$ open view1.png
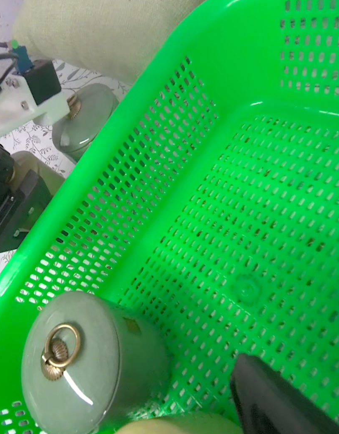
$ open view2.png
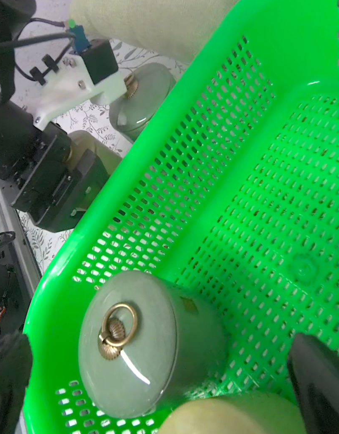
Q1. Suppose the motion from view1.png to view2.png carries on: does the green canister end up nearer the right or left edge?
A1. right

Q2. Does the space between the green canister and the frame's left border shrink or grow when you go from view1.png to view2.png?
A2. grow

